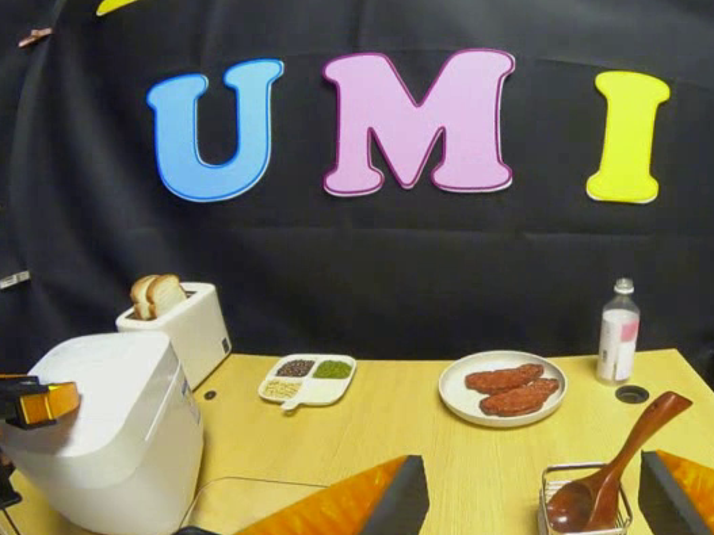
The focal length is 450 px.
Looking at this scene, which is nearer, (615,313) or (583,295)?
(615,313)

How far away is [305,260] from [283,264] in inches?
1.95

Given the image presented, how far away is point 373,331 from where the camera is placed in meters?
0.894

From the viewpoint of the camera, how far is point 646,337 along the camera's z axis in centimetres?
80.1

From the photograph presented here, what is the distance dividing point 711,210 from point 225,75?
1.101 m

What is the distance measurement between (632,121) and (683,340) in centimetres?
60.3

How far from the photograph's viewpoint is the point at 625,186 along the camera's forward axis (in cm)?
72.2

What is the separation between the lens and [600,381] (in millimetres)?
604

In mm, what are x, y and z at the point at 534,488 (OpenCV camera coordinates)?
(185, 302, 422)

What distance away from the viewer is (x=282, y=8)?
738 millimetres

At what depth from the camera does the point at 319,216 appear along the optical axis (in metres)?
0.844

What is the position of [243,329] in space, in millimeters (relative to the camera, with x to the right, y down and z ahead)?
(-265, 151, 950)

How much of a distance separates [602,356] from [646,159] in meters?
0.472

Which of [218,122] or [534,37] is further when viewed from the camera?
[218,122]

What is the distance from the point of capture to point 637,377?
0.587 metres

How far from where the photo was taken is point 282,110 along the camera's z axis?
79.7 centimetres

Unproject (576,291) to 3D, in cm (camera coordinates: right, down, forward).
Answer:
(44.3, 5.8, 79.7)

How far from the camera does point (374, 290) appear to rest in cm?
86.7

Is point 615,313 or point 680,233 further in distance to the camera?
point 680,233

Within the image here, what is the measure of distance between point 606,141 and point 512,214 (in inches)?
9.99

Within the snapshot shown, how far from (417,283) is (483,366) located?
23.0 cm
